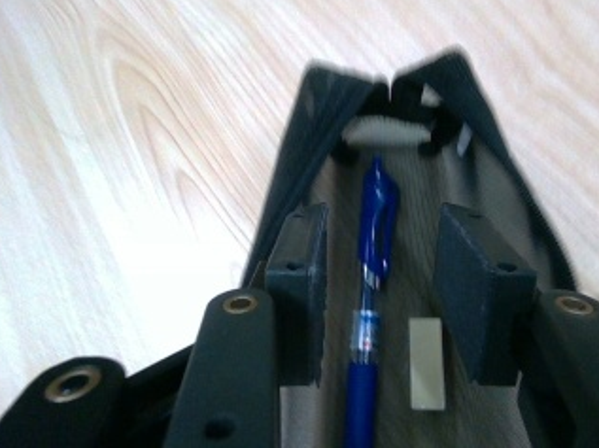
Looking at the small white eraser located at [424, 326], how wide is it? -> 0.012 metres
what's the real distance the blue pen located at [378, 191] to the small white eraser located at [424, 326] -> 0.063 metres
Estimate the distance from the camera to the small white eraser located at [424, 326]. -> 0.173 metres
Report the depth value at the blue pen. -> 0.192 metres
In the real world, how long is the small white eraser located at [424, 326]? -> 0.035 metres
